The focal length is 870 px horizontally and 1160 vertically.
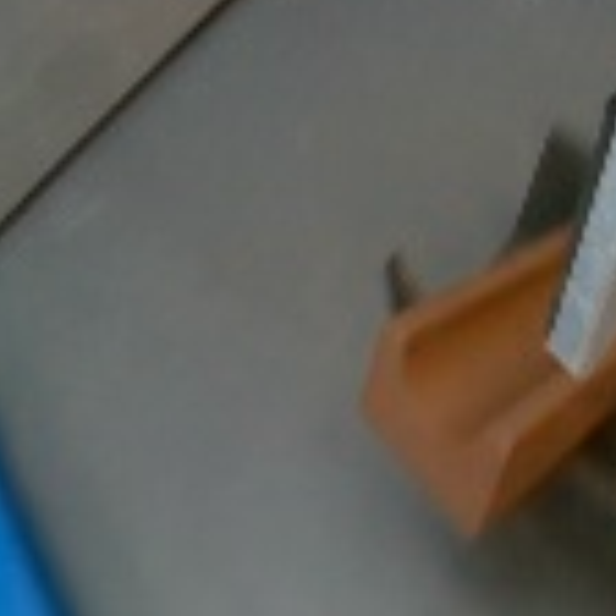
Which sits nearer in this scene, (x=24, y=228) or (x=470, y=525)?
(x=470, y=525)

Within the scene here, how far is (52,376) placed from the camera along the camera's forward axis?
416mm

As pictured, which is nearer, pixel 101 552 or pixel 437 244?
pixel 101 552

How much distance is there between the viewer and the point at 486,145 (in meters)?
0.424

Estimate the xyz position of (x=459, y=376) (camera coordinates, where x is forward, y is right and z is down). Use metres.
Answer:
(0.271, 0.048, 0.016)

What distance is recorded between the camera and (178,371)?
1.327ft

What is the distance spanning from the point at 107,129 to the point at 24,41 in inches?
2.17

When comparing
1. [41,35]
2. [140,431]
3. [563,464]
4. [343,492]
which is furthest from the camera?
[41,35]

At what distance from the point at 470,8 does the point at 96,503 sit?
0.895 feet

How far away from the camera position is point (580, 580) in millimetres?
331

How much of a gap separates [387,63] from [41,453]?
23.0cm

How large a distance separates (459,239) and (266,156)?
10.8 centimetres

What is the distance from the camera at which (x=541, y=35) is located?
0.446 metres

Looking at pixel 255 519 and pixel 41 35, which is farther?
pixel 41 35

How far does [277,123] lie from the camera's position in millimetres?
455

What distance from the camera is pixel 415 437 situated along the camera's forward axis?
0.256 metres

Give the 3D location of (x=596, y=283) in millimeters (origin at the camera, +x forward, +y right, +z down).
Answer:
(122, 41, -3)

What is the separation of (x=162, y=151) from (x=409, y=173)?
0.134m

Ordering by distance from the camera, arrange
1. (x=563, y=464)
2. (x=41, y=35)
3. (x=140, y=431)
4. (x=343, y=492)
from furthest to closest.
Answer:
(x=41, y=35) > (x=140, y=431) > (x=343, y=492) > (x=563, y=464)

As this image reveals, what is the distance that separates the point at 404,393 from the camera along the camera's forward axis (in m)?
0.256

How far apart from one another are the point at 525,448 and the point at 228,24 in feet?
1.014

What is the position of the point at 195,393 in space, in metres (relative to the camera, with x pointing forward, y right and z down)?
(0.397, -0.051, 0.029)

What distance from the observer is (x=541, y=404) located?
0.821 ft
